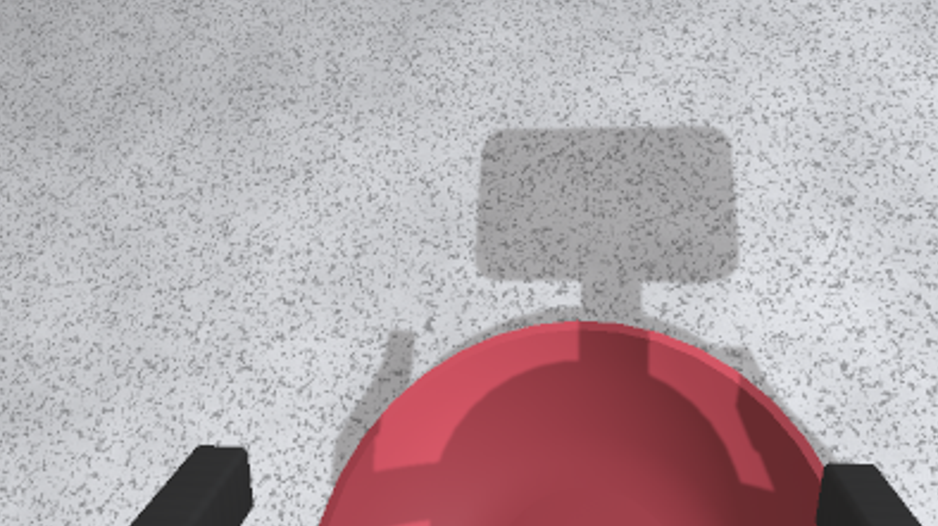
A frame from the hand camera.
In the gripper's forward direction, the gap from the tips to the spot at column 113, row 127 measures 25.8cm.
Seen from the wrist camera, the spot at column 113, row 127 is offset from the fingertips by 21.2cm left.
